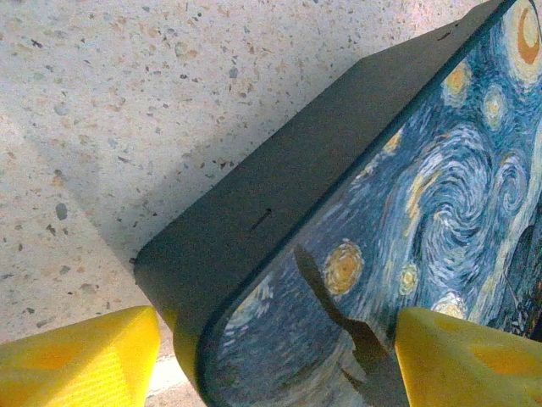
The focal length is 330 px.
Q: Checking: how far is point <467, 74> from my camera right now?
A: Approximately 99 millimeters.
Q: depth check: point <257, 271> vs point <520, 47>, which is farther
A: Point <520, 47>.
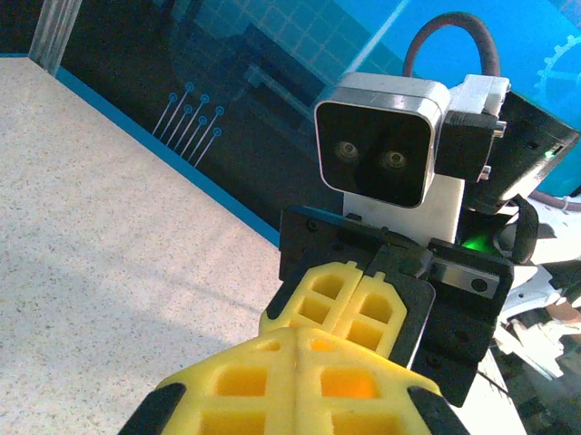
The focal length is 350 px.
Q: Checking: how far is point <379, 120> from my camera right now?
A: Approximately 117 millimeters.
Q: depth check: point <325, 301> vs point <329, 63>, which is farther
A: Point <329, 63>.
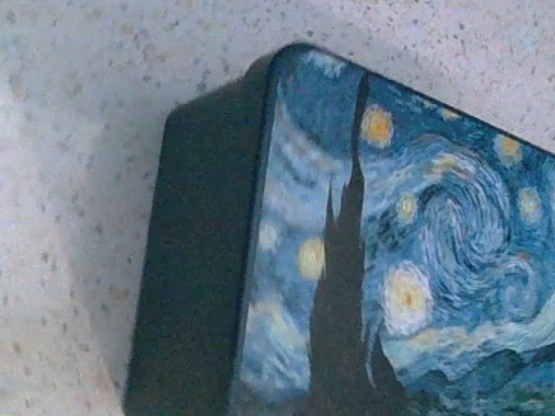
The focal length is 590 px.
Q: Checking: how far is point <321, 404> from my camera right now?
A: Approximately 162 millimeters.
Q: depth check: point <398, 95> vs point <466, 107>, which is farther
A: Point <466, 107>.
